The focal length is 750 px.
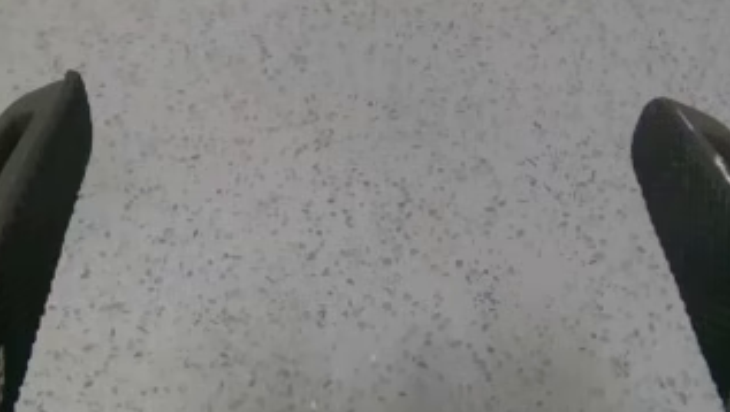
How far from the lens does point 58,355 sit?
10.61 inches

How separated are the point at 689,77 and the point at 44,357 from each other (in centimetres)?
32.9

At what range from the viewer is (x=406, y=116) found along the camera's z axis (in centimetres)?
36.2

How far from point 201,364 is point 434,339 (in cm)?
8.5

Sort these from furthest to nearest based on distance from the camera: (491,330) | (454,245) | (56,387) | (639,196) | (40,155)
(639,196), (454,245), (491,330), (56,387), (40,155)

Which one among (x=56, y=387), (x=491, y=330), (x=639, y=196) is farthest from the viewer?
(x=639, y=196)

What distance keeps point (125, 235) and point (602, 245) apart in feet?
0.644

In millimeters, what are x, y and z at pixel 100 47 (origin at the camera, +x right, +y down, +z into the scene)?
(-143, -86, 388)

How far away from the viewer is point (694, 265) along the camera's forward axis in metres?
0.110

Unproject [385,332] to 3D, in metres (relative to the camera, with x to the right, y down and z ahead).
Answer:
(0.007, 0.046, 0.284)

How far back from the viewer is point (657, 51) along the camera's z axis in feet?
1.316

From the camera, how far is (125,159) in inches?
13.15

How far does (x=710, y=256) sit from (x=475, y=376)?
17.7 centimetres

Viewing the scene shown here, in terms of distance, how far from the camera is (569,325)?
290 mm

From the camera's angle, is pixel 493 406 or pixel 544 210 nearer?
pixel 493 406

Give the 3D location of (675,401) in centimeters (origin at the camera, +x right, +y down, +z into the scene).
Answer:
(10.6, 6.6, 27.2)

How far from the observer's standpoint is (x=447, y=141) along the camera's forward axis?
351mm

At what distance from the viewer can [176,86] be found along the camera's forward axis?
369 millimetres

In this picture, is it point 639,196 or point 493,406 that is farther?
point 639,196

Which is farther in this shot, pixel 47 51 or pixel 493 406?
pixel 47 51

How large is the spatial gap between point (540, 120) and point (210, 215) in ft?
0.532

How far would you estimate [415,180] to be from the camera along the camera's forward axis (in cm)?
33.5

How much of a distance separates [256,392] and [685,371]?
152mm
